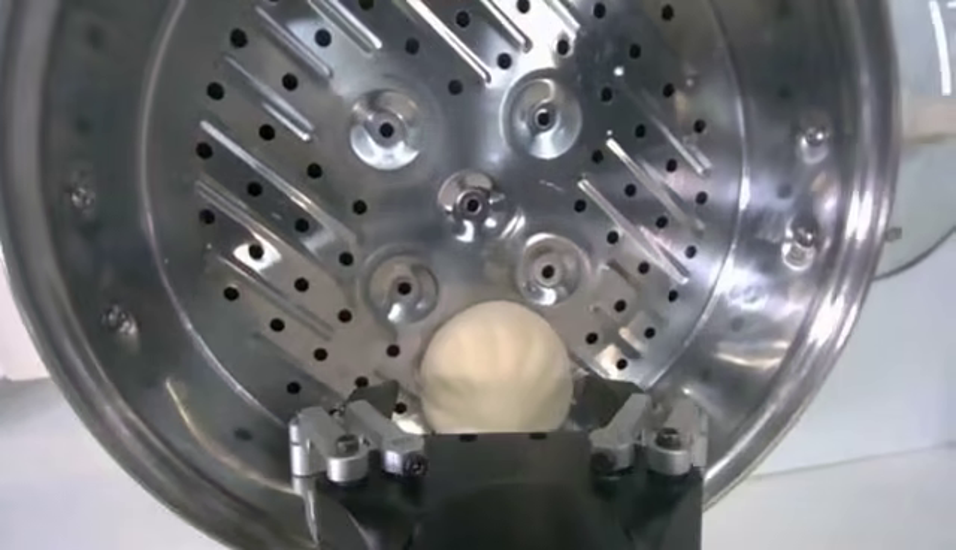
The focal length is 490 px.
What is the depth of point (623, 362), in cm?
27.1
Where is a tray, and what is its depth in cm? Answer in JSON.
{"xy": [300, 224], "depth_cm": 22.3}
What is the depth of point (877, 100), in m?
0.178
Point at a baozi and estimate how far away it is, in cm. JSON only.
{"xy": [496, 374], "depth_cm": 24.0}
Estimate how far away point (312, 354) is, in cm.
23.8
